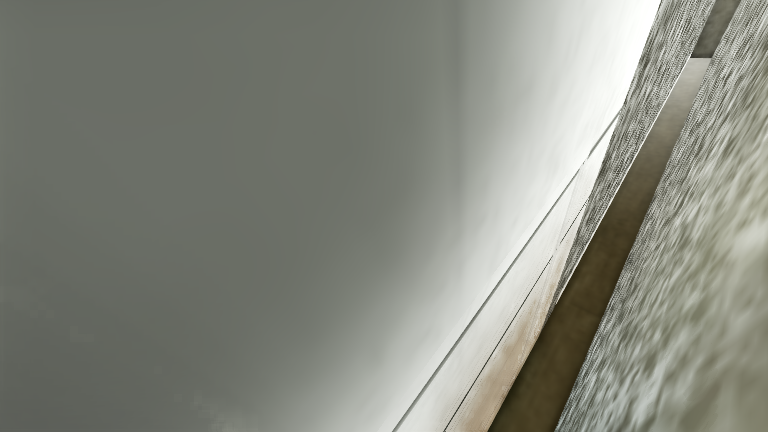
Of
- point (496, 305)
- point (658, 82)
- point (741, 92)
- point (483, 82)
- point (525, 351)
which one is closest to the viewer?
point (483, 82)

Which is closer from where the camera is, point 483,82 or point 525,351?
point 483,82

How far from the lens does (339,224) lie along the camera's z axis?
3.95 inches

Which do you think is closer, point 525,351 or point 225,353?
point 225,353

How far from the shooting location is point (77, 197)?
0.166 feet

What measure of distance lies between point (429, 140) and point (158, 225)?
0.097 metres

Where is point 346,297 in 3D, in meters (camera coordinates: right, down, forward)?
(-0.016, 0.034, 0.118)

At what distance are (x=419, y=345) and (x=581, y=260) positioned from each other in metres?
1.411

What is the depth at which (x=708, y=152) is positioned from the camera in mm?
576

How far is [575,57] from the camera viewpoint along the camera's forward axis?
0.225 meters

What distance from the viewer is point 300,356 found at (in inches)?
4.34

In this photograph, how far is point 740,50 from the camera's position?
0.848 metres

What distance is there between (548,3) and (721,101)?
3.228 ft

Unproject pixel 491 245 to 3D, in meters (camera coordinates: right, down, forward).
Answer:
(0.090, 0.025, 0.239)

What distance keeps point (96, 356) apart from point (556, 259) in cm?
71.0

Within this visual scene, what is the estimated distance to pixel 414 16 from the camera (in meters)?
0.092

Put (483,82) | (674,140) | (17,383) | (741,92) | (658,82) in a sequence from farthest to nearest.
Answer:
(674,140) → (658,82) → (741,92) → (483,82) → (17,383)

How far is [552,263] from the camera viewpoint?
0.591m

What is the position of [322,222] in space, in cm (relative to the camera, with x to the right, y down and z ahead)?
(-2.0, 0.2, 9.4)

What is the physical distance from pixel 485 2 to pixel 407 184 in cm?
8.0

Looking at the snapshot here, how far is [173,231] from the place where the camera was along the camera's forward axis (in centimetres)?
6.3

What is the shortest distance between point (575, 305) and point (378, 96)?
1372 mm

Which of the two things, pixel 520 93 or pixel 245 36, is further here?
pixel 520 93
